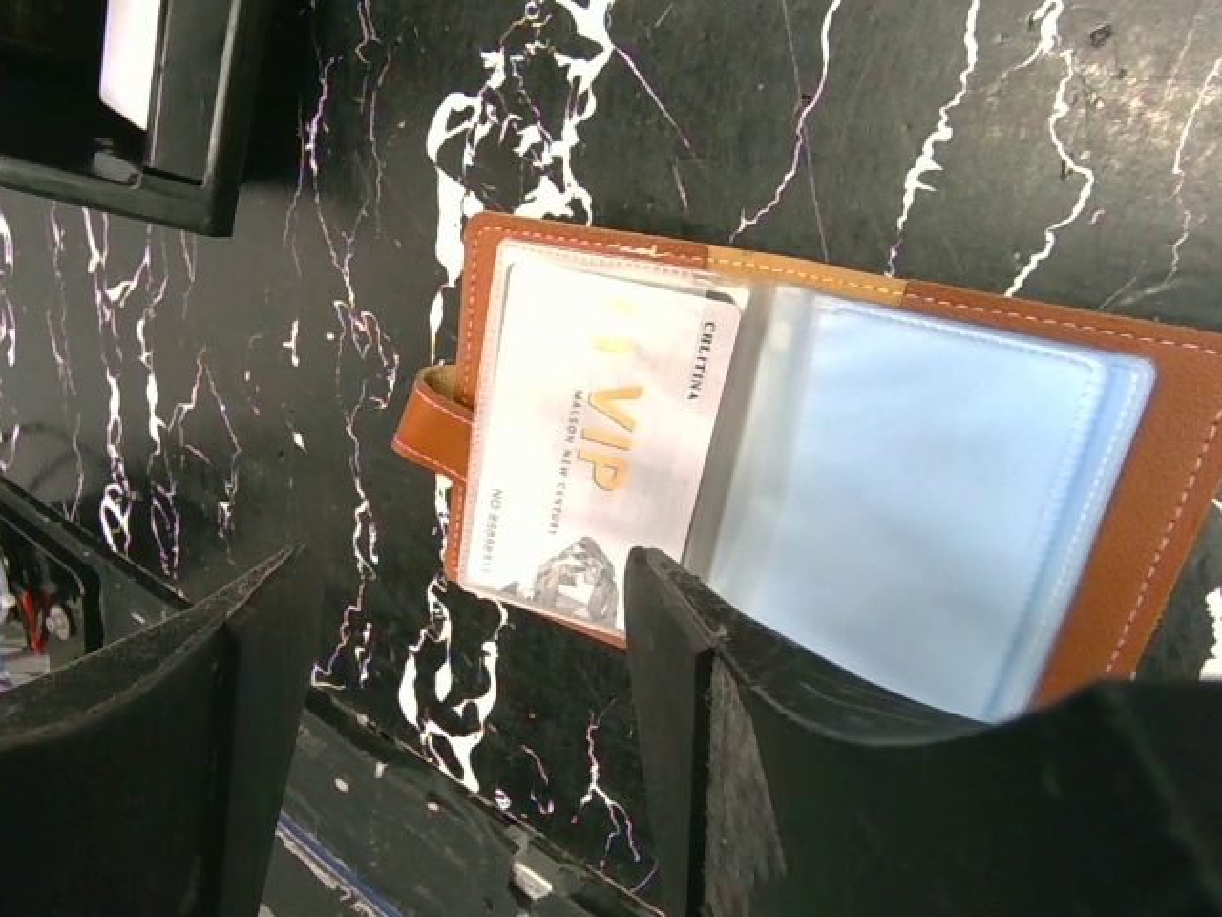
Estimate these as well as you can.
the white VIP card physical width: 5.7 centimeters
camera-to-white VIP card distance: 19.1 centimeters
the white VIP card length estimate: 8.8 centimeters
